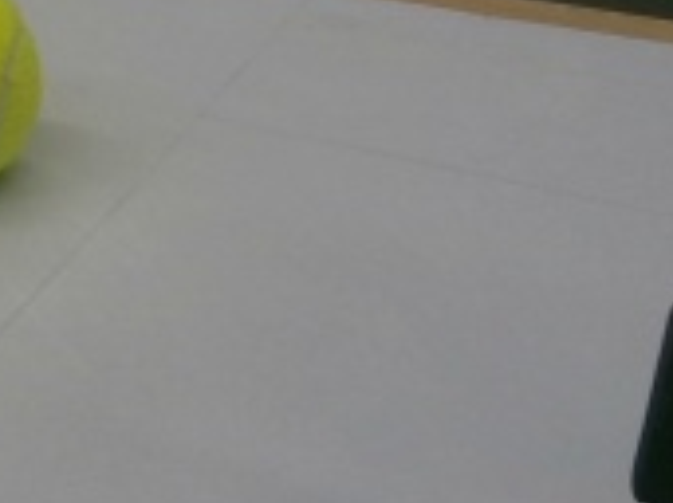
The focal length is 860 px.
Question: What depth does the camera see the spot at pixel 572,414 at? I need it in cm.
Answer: 21

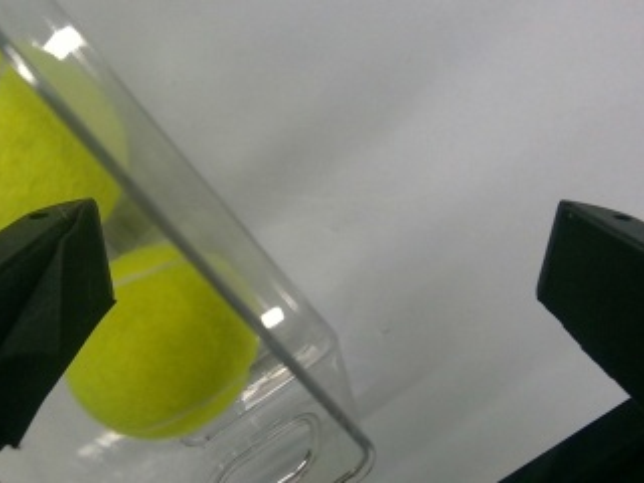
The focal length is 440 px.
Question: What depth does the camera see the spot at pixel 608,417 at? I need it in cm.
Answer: 23

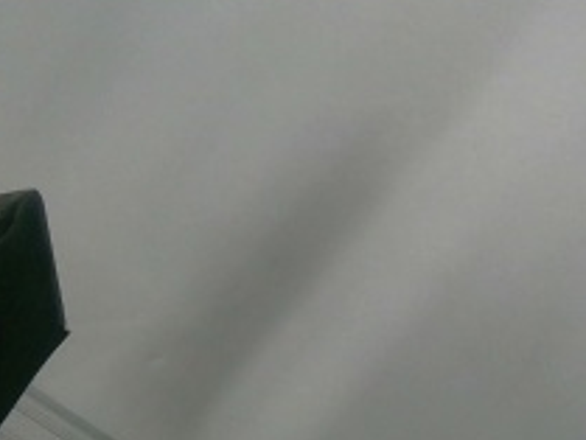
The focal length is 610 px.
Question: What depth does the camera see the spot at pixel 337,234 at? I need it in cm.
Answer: 17

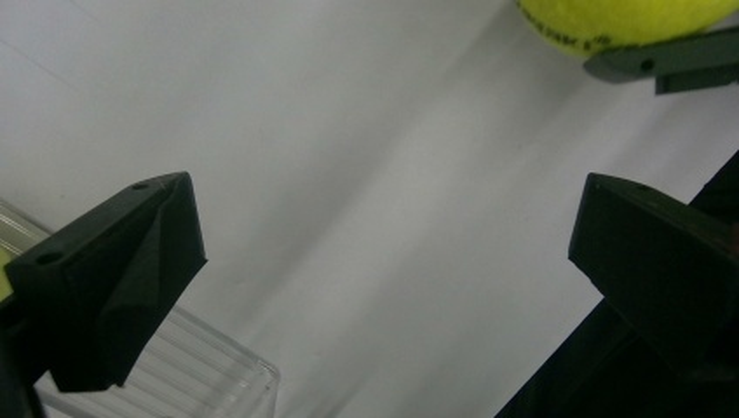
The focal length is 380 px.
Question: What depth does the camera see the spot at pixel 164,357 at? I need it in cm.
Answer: 19

